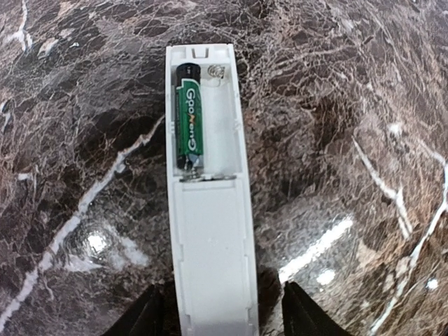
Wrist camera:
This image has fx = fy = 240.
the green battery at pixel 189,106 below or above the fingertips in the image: above
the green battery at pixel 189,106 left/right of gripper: left
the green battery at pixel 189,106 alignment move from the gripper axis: left: 1 in, then up: 3 in
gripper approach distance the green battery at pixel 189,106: 1 in
